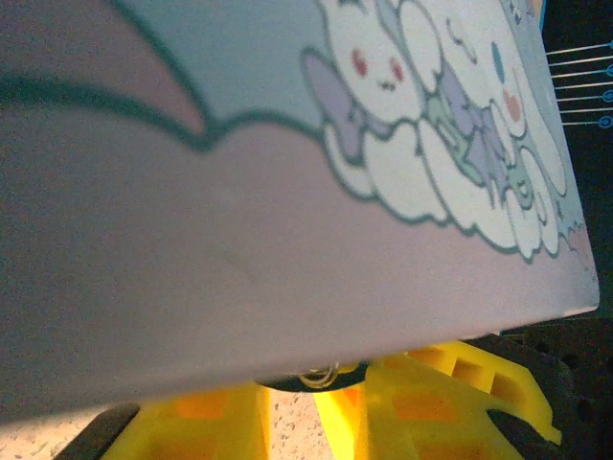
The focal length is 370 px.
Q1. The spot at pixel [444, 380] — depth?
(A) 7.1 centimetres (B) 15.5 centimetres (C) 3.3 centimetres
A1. A

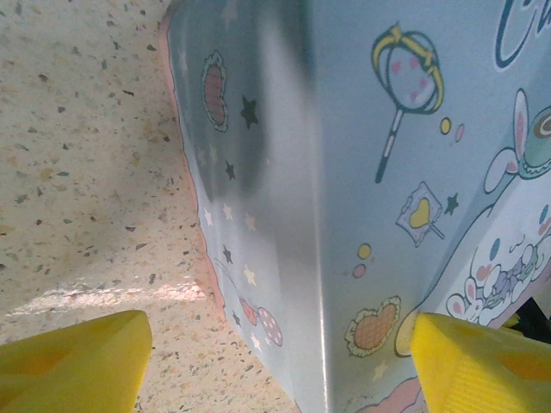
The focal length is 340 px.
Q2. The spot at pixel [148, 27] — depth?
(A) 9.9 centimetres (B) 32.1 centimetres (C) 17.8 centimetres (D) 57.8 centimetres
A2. A

